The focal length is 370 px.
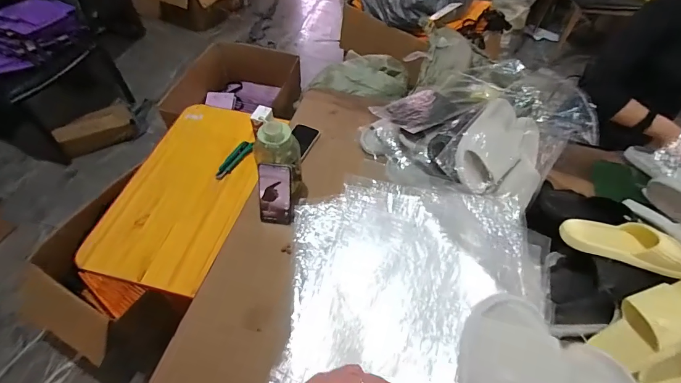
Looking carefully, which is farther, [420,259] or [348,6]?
[348,6]

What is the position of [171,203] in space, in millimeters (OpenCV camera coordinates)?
(-435, 31, 951)

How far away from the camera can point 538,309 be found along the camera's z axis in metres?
0.51

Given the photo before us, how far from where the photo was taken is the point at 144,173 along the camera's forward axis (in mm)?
994

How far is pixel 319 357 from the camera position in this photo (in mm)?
490

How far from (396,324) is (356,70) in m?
1.15

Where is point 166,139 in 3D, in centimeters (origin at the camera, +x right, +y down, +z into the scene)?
(-51.8, -15.5, 110.0)

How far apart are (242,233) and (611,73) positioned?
1.18m

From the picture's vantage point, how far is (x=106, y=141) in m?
1.85

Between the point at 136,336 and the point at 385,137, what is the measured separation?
3.872 feet

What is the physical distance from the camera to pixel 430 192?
2.122ft

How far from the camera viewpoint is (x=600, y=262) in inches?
29.45

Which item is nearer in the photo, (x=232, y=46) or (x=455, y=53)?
(x=455, y=53)

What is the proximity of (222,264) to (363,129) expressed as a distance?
0.56 metres

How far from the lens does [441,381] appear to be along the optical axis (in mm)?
475

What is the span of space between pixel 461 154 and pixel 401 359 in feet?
1.48

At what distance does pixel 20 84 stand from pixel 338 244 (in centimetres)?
174.2

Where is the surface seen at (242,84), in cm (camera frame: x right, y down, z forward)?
(-47.7, -51.9, 178.9)

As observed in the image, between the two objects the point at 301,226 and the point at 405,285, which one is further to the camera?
the point at 301,226

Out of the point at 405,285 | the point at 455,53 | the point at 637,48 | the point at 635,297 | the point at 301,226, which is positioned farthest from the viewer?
the point at 455,53

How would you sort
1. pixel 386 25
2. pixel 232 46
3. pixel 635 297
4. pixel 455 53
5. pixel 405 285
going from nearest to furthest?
pixel 405 285, pixel 635 297, pixel 455 53, pixel 232 46, pixel 386 25

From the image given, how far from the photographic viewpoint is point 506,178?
805 millimetres

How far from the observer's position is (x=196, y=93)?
62.33 inches
